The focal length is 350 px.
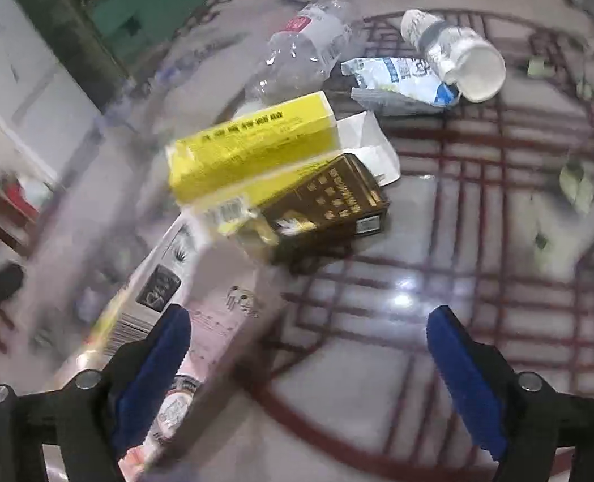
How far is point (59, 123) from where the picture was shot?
139.7 cm

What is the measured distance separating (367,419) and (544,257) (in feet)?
0.432

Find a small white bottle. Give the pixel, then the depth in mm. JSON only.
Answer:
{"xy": [455, 56], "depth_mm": 200}

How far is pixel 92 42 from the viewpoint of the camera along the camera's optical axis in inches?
51.73

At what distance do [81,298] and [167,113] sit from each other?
212 mm

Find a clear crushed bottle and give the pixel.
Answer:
[302,48]

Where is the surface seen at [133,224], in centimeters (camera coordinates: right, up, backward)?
(-13.8, 1.2, -27.1)

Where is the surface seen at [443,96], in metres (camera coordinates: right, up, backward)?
(0.107, 0.105, -0.223)

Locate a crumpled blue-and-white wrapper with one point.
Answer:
[398, 85]

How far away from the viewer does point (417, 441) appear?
0.142 meters

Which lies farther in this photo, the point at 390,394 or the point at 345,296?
the point at 345,296

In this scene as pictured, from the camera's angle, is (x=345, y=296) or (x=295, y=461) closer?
(x=295, y=461)

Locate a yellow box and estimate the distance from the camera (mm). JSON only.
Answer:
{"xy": [251, 153], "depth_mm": 205}

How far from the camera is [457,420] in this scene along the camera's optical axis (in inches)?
5.53

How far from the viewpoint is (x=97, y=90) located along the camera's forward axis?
1.593 m

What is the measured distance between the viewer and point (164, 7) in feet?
6.057

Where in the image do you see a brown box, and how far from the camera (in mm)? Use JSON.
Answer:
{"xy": [325, 206], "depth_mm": 195}

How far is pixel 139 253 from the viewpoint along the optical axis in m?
0.254

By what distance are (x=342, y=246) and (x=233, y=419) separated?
0.119 meters

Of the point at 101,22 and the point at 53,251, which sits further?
the point at 101,22

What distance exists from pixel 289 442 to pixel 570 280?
17.7cm

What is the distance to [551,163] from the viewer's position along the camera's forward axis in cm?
18.5

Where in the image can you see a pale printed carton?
(195, 319)
